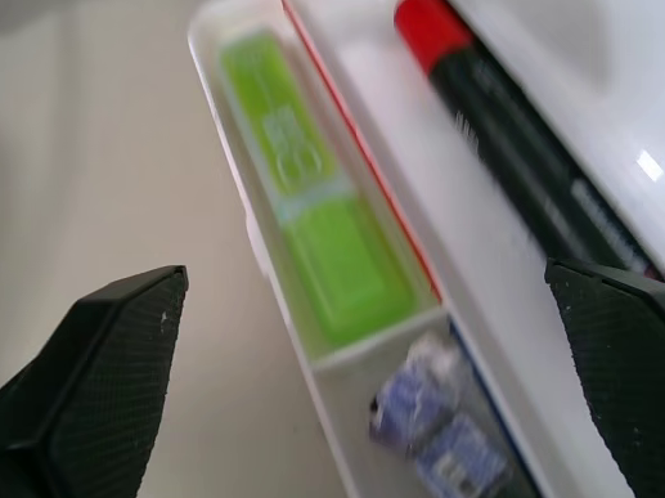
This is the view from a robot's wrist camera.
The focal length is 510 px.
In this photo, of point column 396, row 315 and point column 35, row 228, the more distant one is point column 35, row 228.
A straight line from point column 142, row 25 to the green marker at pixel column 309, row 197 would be 12.8 cm long.
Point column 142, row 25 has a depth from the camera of 21.4 cm.
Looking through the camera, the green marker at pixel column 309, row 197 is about 15.1 cm away.
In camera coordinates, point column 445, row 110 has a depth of 16.2 cm.
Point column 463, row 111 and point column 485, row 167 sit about 1.9 cm from each other.
